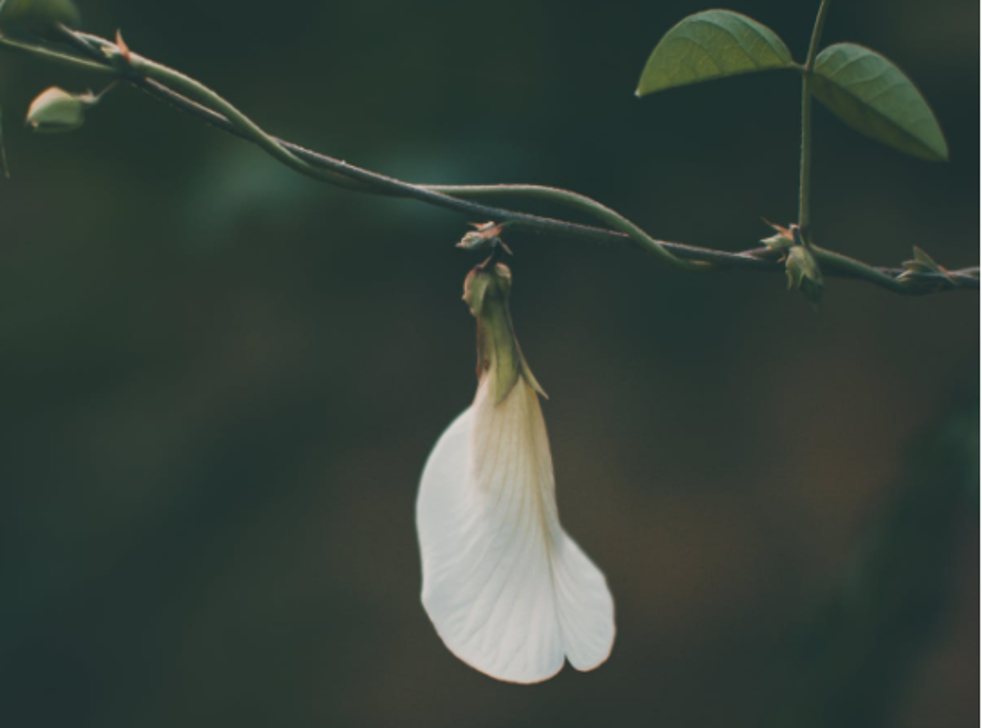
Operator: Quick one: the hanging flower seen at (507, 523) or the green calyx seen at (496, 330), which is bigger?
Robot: The hanging flower
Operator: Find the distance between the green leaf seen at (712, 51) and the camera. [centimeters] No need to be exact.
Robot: Approximately 21 centimetres
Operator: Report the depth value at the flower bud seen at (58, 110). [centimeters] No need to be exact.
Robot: Approximately 18 centimetres
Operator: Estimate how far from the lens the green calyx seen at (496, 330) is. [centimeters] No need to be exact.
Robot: Approximately 22 centimetres
